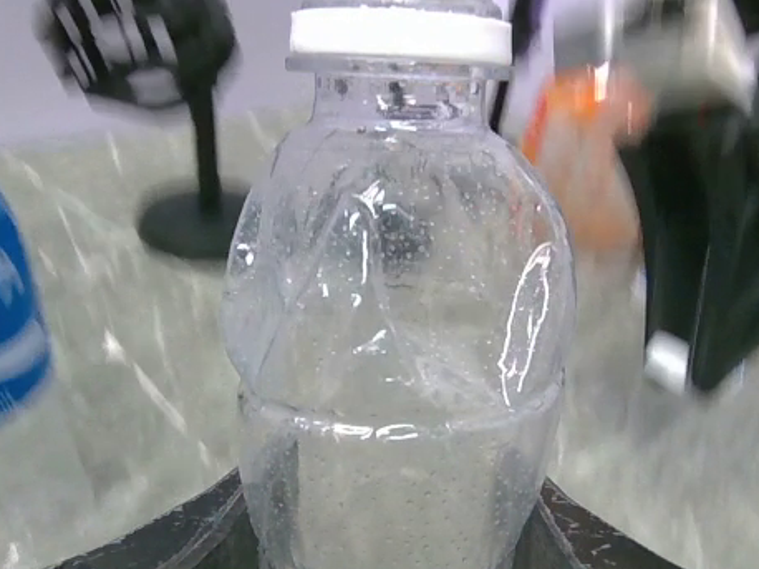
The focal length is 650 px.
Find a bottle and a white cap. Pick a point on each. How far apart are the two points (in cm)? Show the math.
Bottle: pixel (401, 296), depth ≈ 8.3 cm
White cap: pixel (405, 34), depth ≈ 7.9 cm
Difference in the image plane ≈ 3.2 cm
Depth difference = 8.3 - 7.9 = 0.4 cm
Total distance = sqrt(difference in the image plane^2 + depth difference^2) = sqrt(3.2^2 + 0.4^2) = 3.2 cm
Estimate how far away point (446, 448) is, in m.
0.084
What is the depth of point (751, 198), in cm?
27.0
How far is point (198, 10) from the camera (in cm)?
35.9
